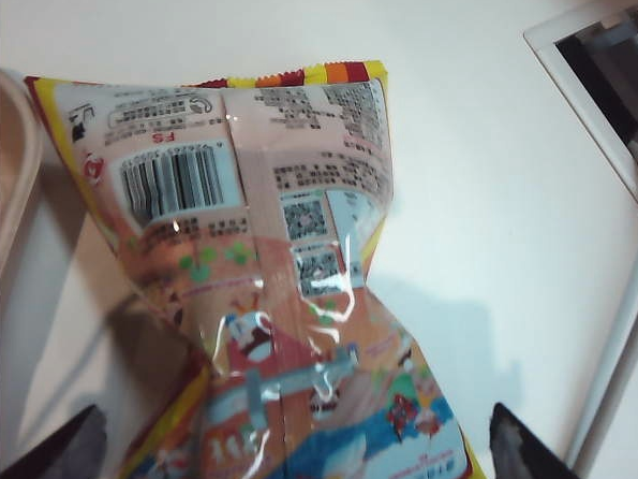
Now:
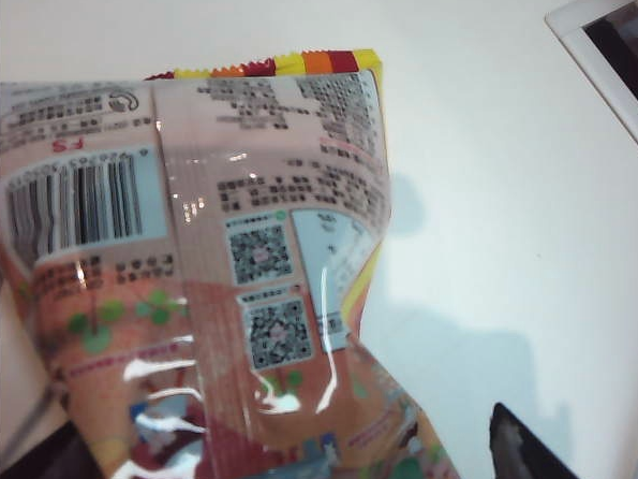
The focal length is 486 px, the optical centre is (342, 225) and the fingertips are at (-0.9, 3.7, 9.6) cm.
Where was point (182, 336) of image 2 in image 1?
[255, 273]
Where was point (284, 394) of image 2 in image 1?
[323, 315]
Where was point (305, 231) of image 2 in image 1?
[335, 204]
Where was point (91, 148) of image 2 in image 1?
[181, 140]
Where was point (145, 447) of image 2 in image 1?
[235, 344]
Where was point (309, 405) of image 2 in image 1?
[340, 323]
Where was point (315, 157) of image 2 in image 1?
[341, 150]
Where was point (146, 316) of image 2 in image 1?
[231, 259]
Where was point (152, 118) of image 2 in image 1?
[223, 119]
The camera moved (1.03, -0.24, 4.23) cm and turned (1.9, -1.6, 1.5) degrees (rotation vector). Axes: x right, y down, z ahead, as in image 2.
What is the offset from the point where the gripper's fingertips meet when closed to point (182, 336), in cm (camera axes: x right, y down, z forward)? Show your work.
In image 1: (255, 273)
Lens distortion: small
Without the rotation = (255, 273) rotated by (-1.9, 1.6, -1.5) degrees = (270, 291)
Shift in x = 270 − 182 = 88 px
Pixels from centre = 270 − 342 = -72 px
Depth = (focal length × move right − pixels from centre × move ahead) / shift = (486 × 1.03 − (-72) × 4.23) / 88 = (500.58 − (-304.56)) / 88 = 805.14 / 88 = 9.1 cm
Right of the camera = (x − centre x) × depth / focal length = (182 − 342) × 9.1 / 486 = -3.0 cm
Down from the camera = (y − centre y) × depth / focal length = (336 − 225) × 9.1 / 486 = 2.1 cm
Offset = (right, down, depth) − fingertips = (-3.0, 2.1, 9.1) − (-0.9, 3.7, 9.6) = (-2.1, -1.6, -0.5) cm
Between the fingers? maybe
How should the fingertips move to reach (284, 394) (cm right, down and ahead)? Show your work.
In image 1: (323, 315)
Lens distortion: small
Without the rotation = (323, 315) rotated by (-1.9, 1.6, -1.5) degrees = (339, 332)
Shift in y = 332 − 394 = -62 px
Pixels from centre = 332 − 225 = 107 px
Depth = (focal length × move down − pixels from centre × move ahead) / shift = (486 × (-0.24) − 107 × 4.23) / (-62) = (-116.64 − 452.61) / (-62) = -569.25 / (-62) = 9.2 cm
Right of the camera = (x − centre x) × depth / focal length = (284 − 342) × 9.2 / 486 = -1.1 cm
Down from the camera = (y − centre y) × depth / focal length = (394 − 225) × 9.2 / 486 = 3.2 cm
Offset = (right, down, depth) − fingertips = (-1.1, 3.2, 9.2) − (-0.9, 3.7, 9.6) = (-0.2, -0.5, -0.4) cm
Between the fingers? yes
